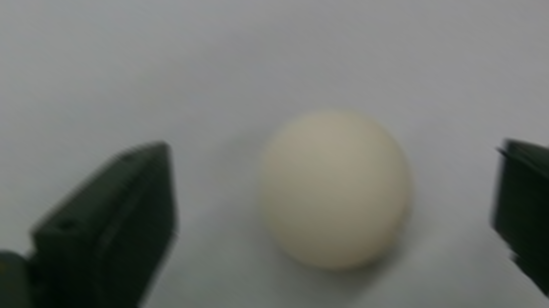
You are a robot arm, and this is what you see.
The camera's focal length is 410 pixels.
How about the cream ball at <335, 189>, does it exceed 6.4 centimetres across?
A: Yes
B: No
B
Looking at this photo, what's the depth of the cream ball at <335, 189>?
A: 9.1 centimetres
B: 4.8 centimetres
A
